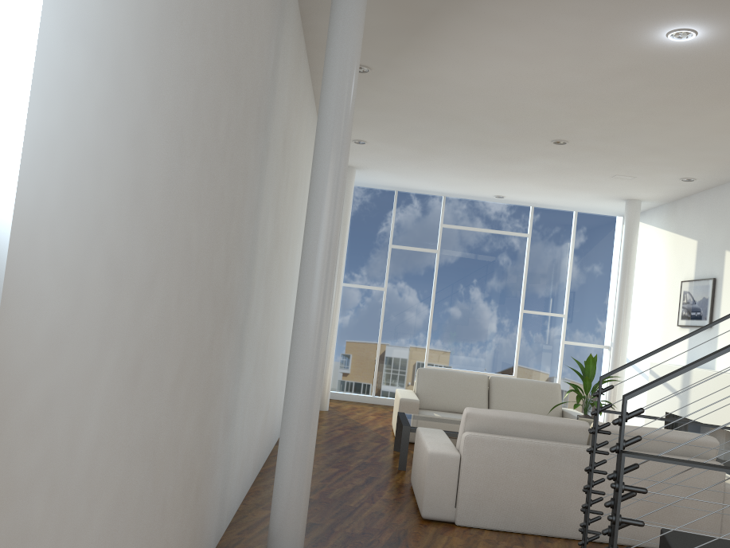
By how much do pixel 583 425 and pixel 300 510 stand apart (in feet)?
5.03

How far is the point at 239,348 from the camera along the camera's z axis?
2748 millimetres

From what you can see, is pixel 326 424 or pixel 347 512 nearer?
pixel 347 512

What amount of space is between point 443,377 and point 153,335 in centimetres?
485

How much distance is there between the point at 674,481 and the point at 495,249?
15.6 feet

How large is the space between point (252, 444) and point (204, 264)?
6.09 ft

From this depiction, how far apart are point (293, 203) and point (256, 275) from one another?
130 centimetres

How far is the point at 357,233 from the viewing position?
799cm

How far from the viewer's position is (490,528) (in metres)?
3.40

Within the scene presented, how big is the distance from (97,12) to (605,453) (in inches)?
91.8

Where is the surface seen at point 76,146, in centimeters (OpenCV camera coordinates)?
(-41, -18, 101)

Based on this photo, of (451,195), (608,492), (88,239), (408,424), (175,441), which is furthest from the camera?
(451,195)

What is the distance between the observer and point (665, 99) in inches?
162

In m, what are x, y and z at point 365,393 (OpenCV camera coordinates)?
(0.00, 1.34, 7.89)

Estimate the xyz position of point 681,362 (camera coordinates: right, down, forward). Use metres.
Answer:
(2.84, 0.79, 6.35)

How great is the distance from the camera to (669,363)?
658 centimetres

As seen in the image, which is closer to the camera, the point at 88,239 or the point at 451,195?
the point at 88,239

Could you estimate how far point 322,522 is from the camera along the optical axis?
322 centimetres

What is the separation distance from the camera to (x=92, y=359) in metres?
1.16

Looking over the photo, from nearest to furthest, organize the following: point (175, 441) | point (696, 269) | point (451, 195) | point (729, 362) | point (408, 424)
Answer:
point (175, 441), point (408, 424), point (729, 362), point (696, 269), point (451, 195)

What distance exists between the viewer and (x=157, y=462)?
1.67m

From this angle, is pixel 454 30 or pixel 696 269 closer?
pixel 454 30

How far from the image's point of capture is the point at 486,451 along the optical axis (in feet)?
11.2
